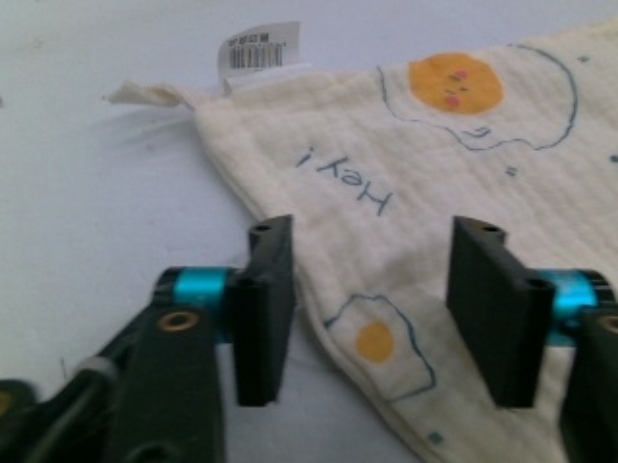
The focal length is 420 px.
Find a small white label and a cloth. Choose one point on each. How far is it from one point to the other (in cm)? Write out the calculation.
Small white label: pixel (261, 49), depth: about 14.7 cm
Cloth: pixel (561, 136), depth: about 13.7 cm
Offset across the image: about 10.5 cm
Depth offset = 14.7 - 13.7 = 1.0 cm
Total distance = sqrt(offset across the image^2 + depth offset^2) = sqrt(10.5^2 + 1.0^2) = 10.5 cm
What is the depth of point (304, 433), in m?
0.092
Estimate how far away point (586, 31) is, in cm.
17.5
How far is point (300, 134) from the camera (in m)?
0.122
